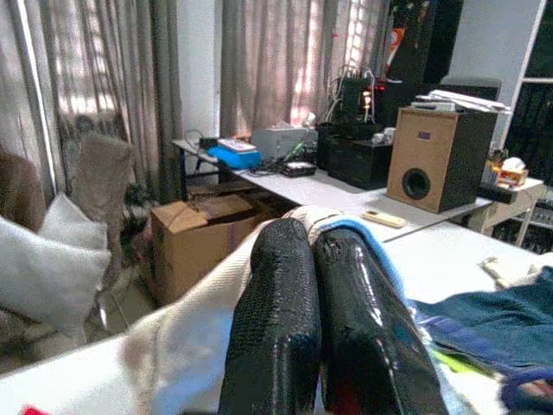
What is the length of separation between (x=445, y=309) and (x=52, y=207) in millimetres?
1229

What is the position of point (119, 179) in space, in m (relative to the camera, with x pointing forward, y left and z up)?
(1.118, 0.510, 0.099)

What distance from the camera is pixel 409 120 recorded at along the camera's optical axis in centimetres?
117.6

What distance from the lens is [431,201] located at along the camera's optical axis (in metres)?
1.164

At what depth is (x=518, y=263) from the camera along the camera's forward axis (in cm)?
84.3

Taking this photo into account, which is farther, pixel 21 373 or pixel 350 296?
pixel 21 373

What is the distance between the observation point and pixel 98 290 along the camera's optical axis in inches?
41.57

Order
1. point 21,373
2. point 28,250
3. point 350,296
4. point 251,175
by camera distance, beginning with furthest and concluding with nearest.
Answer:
point 251,175
point 28,250
point 21,373
point 350,296

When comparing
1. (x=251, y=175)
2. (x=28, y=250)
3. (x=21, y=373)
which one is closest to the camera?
(x=21, y=373)

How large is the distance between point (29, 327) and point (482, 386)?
1.147 m

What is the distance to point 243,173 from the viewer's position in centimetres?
145.4

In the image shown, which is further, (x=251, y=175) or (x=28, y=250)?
(x=251, y=175)

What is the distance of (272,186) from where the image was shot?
1.328m

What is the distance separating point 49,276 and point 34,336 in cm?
24.8

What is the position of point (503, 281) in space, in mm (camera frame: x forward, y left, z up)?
(759, -488, -154)

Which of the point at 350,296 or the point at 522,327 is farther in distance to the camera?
the point at 522,327

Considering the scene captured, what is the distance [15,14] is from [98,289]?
1189 mm

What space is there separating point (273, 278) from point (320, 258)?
0.052ft

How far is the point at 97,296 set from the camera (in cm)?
108.5

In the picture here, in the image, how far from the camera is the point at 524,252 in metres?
0.930

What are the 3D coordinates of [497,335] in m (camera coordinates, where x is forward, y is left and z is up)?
(0.551, -0.344, -0.198)

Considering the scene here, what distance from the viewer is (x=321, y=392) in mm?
68

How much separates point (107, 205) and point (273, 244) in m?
1.181
